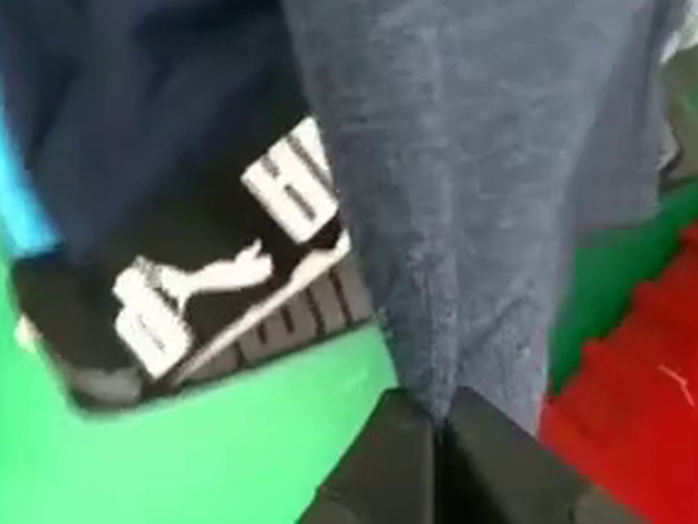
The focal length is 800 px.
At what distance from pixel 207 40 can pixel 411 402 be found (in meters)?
0.129

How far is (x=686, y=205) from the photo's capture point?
0.349 m

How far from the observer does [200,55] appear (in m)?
0.196

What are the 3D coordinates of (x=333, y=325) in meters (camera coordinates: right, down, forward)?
(-0.005, 0.019, 0.232)

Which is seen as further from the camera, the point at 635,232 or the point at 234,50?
the point at 635,232

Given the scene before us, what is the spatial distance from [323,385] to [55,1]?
0.191 metres

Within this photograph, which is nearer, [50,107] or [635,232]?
[50,107]

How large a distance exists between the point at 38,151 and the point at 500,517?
170mm

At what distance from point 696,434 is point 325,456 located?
0.154m

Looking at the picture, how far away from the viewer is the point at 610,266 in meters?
0.348

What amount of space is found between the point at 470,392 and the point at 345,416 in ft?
0.817

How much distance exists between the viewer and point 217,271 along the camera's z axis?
212mm

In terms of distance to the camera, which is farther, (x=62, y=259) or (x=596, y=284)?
(x=596, y=284)

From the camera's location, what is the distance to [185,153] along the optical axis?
199 mm

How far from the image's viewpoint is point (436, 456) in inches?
3.30

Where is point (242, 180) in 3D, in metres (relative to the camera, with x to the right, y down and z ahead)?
(-0.027, -0.020, 0.203)

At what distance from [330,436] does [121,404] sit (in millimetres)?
133

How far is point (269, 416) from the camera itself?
0.336 metres

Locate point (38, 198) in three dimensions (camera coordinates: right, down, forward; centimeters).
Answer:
(-8.0, -1.6, 20.6)

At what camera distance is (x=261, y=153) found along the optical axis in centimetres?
20.1

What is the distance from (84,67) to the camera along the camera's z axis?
201 millimetres
